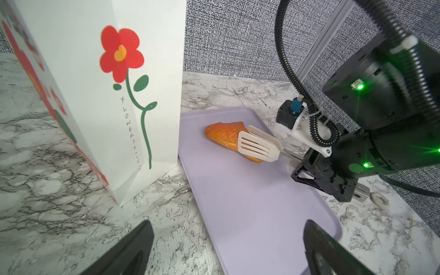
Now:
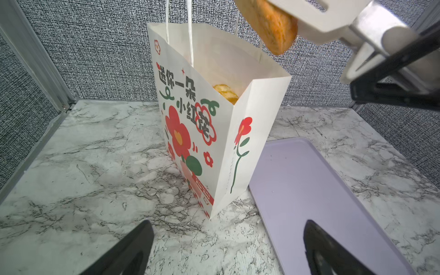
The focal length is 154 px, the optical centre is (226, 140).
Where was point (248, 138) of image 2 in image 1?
[146, 77]
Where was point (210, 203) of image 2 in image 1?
[106, 183]
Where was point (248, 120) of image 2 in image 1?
[131, 36]
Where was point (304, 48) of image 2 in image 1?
[246, 8]
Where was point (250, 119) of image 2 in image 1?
[134, 35]
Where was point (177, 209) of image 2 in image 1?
[66, 200]
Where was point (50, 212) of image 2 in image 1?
out of view
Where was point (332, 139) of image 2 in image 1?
[275, 109]
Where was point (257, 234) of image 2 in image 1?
[187, 214]
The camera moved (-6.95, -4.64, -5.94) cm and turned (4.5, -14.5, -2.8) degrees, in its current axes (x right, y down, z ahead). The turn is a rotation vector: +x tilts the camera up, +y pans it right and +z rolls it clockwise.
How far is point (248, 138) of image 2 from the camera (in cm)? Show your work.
Match in image 1: (146, 77)
Lens distortion: small
Corrected for the turn = (146, 77) rotated by (-4.5, 14.5, 2.8) degrees = (194, 93)
Disparity in x = 194 - 248 = -54 px
Pixels from centre = 194 - 226 = -32 px
Depth = (focal length × move right - pixels from centre × move ahead) / disparity = (154 × (-6.95) - (-32) × (-5.94)) / (-54) = (-1070.3 - 190.08) / (-54) = -1260.38 / (-54) = 23.3 cm
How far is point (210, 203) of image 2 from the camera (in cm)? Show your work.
Match in image 1: (106, 183)
Lens distortion: small
Corrected for the turn = (106, 183) rotated by (-4.5, 14.5, 2.8) degrees = (156, 185)
Disparity in x = 156 - 210 = -54 px
Pixels from centre = 156 - 226 = -70 px
Depth = (focal length × move right - pixels from centre × move ahead) / disparity = (154 × (-6.95) - (-70) × (-5.94)) / (-54) = (-1070.3 - 415.8) / (-54) = -1486.1 / (-54) = 27.5 cm
